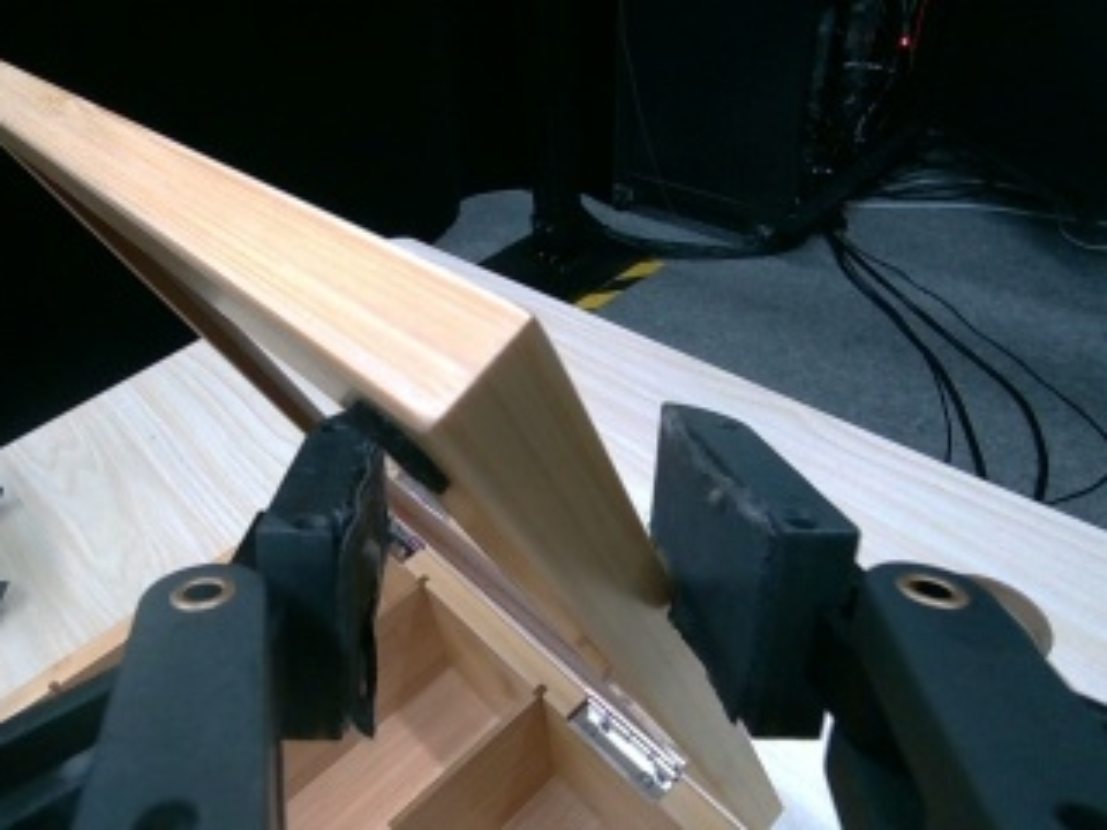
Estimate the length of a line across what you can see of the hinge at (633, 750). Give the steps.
Actual span ≈ 3.7 cm
Edge pixels: (582, 706), (671, 783)
Span in the image = √((671 - 582)² + (783 - 706)²) = 118 px
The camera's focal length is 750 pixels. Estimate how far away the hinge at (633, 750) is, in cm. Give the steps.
Depth = focal length × actual span / span in the image = 750 × 3.7 / 118 = 23.5 cm
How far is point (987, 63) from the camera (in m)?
1.604
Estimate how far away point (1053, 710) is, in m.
0.053
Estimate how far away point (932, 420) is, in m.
1.230
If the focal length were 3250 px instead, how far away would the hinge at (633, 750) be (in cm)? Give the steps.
Depth = focal length × actual span / span in the image = 3250 × 3.7 / 118 = 101.9 cm
